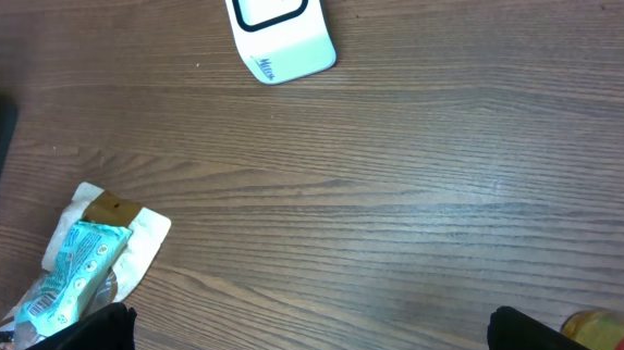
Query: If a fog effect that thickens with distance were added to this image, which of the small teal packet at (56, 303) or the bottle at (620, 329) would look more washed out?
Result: The small teal packet
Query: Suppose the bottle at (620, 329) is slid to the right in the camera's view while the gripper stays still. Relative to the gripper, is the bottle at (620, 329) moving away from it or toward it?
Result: Away from it
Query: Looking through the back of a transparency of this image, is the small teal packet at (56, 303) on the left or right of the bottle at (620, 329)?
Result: Right
